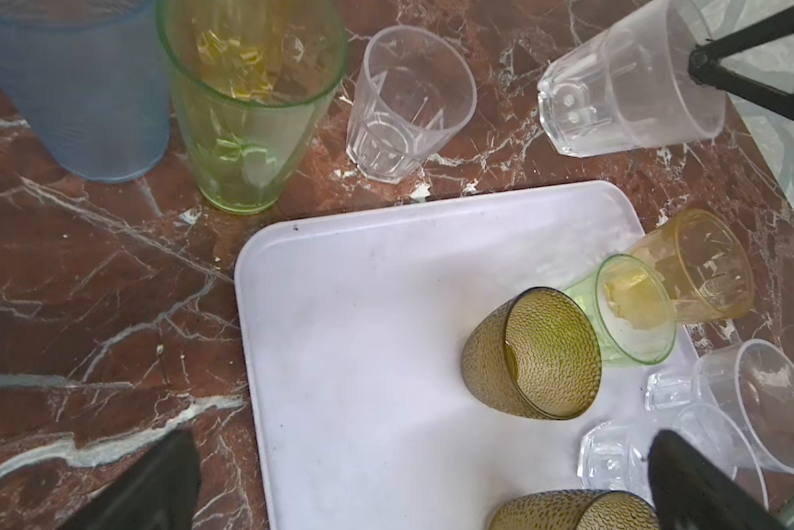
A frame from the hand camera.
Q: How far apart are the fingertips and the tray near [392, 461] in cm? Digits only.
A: 21.8
